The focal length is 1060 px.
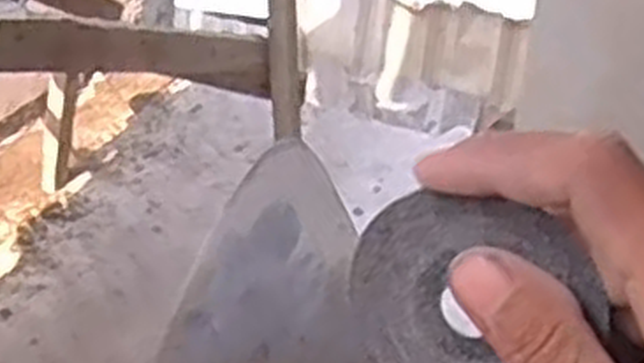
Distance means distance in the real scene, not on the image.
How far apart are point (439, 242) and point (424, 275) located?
0.011m

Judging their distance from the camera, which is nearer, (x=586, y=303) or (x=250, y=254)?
(x=586, y=303)

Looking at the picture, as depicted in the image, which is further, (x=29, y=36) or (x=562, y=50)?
(x=562, y=50)

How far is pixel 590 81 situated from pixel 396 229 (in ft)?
5.851

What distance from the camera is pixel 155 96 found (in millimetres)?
2354

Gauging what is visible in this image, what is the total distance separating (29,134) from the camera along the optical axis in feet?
6.876

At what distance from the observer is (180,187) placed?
6.747ft

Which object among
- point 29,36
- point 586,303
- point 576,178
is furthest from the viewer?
point 29,36

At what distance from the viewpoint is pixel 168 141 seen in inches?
86.09

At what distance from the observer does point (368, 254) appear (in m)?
0.291

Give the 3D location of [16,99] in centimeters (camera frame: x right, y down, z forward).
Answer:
(-60.9, -16.3, 206.6)

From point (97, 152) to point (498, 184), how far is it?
6.399ft

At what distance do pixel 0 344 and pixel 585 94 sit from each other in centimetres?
114.1

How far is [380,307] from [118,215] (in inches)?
67.19

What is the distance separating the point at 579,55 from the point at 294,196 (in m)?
1.752

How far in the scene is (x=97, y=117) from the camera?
2245mm

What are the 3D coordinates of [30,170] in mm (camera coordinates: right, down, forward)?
(-572, -22, 2040)

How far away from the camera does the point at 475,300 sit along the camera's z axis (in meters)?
0.270

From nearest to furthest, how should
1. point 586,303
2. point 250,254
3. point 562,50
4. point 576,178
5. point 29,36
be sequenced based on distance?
point 576,178 → point 586,303 → point 250,254 → point 29,36 → point 562,50

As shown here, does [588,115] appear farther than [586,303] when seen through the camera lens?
Yes

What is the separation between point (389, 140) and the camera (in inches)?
91.12

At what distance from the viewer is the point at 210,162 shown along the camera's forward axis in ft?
7.000

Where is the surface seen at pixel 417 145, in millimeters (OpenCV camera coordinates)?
(205, -78, 2294)
